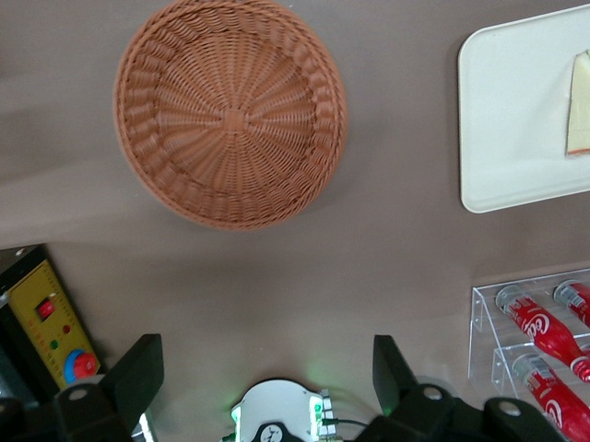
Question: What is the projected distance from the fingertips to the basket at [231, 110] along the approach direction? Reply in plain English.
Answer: 0.350 m more.

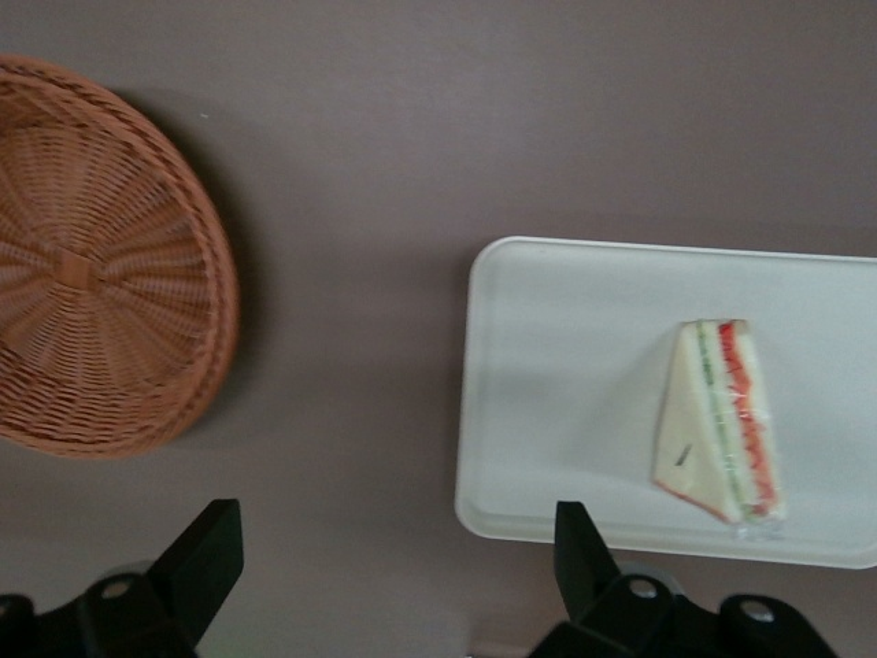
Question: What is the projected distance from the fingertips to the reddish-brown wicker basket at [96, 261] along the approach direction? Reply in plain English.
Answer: 0.269 m more.

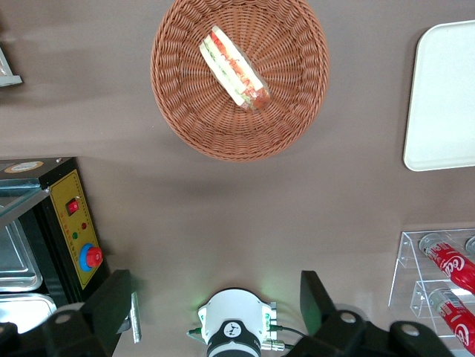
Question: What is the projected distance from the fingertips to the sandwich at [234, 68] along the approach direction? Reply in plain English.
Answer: 0.295 m more.

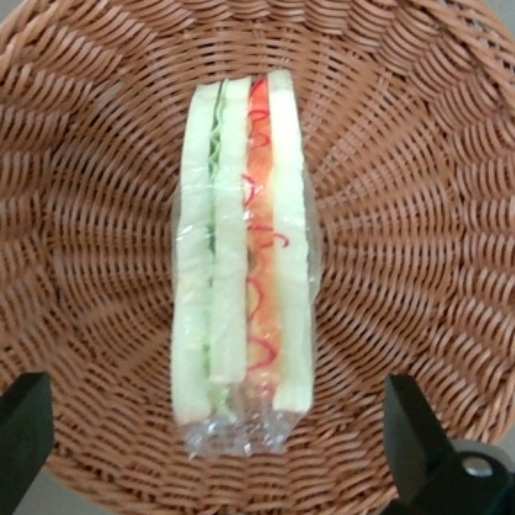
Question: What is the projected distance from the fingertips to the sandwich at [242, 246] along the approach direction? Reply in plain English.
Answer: 0.050 m more.

